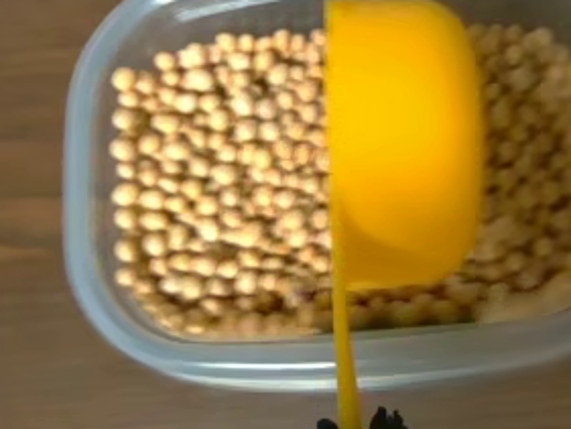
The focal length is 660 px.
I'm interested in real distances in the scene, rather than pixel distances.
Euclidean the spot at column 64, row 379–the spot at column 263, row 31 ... 15.1 cm
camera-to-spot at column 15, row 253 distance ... 27.4 cm
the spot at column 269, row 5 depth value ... 20.1 cm
